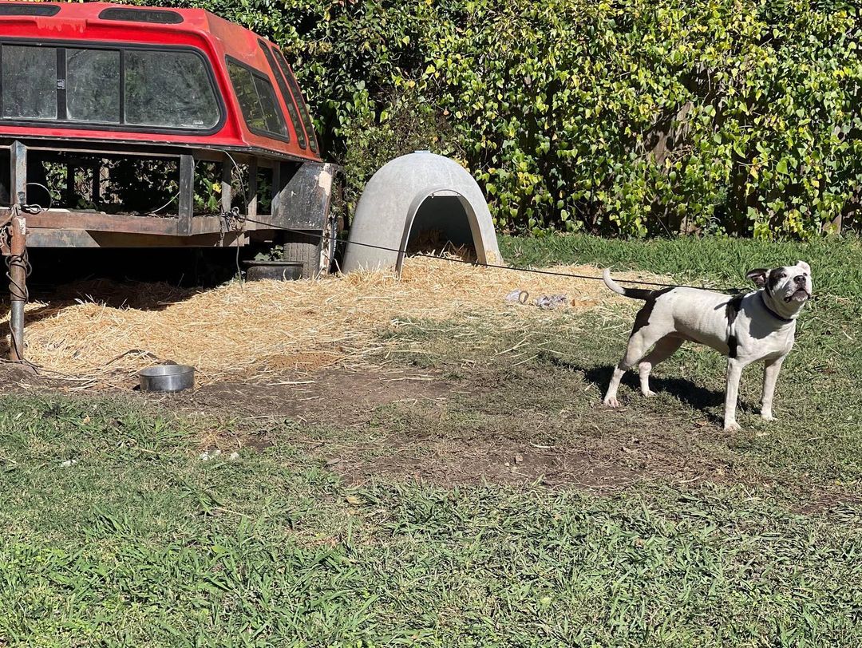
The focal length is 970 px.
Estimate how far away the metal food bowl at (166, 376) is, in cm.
571.9
